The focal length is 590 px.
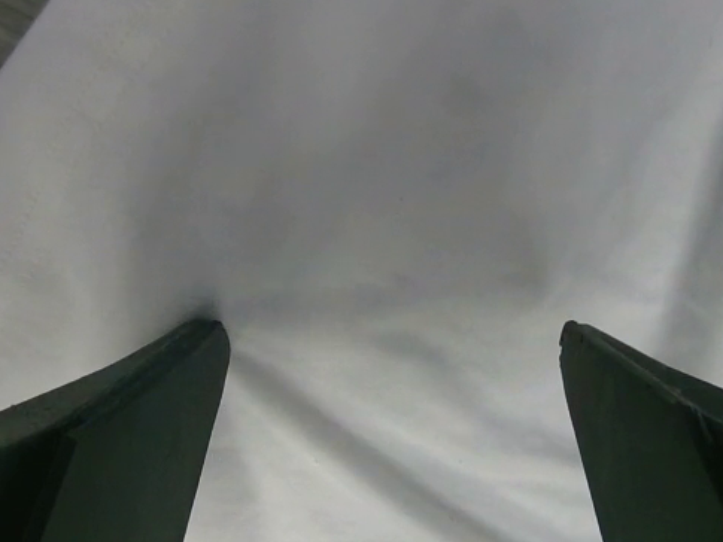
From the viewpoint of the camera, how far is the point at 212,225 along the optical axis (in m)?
0.14

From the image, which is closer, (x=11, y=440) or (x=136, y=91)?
(x=11, y=440)

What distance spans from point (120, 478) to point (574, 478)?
0.15 m

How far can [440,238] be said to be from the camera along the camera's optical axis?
149mm

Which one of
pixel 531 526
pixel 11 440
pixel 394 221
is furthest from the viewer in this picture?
pixel 531 526

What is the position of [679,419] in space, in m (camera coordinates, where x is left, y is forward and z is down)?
(-0.048, 0.085, 0.022)

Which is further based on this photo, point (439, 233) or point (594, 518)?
point (594, 518)

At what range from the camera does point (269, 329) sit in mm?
156

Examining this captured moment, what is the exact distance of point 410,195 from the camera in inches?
5.61

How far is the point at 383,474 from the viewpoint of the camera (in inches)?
7.22

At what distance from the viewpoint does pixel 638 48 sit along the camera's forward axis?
131 mm

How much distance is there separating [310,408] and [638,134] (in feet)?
0.38

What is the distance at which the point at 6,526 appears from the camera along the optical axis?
7.1 cm

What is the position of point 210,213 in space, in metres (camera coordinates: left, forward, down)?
(0.035, 0.140, -0.013)

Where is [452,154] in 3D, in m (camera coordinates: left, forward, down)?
(-0.022, 0.139, -0.028)

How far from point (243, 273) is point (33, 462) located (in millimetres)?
77

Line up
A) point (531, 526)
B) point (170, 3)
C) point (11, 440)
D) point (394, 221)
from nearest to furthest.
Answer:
point (11, 440)
point (170, 3)
point (394, 221)
point (531, 526)

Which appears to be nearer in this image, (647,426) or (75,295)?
(647,426)

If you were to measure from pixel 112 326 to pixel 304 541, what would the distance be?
9.6 cm

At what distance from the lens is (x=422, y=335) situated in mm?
161

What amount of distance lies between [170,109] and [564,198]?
96 mm

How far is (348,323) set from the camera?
157 millimetres

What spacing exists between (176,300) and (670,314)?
139 millimetres
